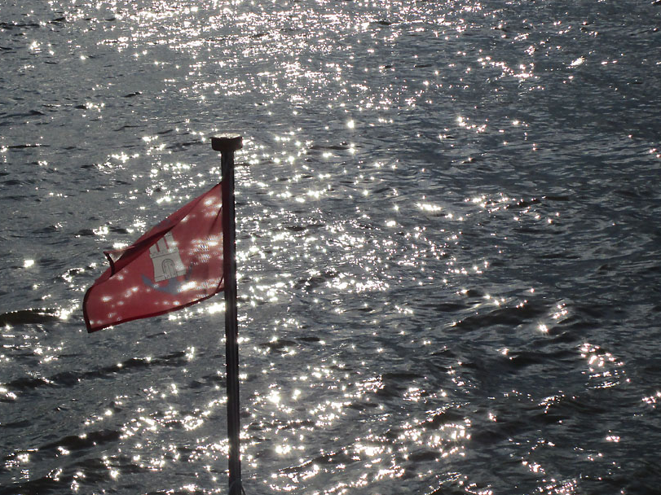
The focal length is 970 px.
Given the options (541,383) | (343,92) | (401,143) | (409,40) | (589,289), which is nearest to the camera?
(541,383)

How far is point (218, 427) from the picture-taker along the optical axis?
7.75 meters

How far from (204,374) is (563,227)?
4970 millimetres

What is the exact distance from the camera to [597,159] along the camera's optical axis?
13.5 meters

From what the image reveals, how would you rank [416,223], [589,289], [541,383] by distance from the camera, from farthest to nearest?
[416,223]
[589,289]
[541,383]

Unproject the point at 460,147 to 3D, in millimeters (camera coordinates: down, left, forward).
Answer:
(-1471, -1918, 14344)

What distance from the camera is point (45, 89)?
1815 cm

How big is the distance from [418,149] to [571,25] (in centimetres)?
885

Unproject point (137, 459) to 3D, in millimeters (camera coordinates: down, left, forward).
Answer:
(1608, 1464, 7352)

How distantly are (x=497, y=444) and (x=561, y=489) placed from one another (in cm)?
68

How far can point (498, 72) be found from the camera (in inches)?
719

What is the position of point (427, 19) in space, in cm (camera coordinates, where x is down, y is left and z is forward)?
(-552, -234, 2341)

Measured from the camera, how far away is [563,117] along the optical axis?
15.4m

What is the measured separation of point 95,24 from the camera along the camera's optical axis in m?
23.9

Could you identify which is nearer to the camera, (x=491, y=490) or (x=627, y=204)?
(x=491, y=490)

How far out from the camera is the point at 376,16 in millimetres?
24091

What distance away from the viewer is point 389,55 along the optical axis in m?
20.2

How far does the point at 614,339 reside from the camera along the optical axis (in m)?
8.97

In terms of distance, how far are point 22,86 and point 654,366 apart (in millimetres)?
13742

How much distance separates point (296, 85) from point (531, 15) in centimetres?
737

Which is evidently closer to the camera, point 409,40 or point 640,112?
point 640,112

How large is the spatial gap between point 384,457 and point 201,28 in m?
17.6
